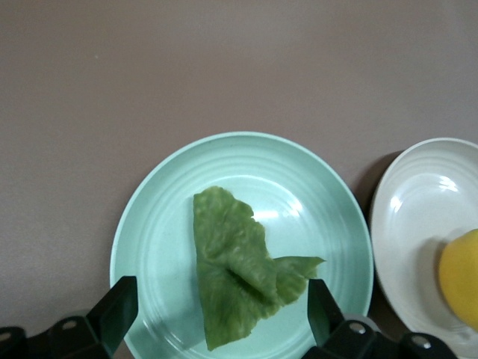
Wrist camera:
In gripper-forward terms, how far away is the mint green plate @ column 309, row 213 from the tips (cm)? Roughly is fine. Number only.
8
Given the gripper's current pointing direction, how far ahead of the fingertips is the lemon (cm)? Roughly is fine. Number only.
7
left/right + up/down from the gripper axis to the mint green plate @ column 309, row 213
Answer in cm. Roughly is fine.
7 right, then 3 up
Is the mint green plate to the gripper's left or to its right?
right
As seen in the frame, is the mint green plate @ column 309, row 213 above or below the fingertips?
above
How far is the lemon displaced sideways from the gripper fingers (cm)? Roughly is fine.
19 right
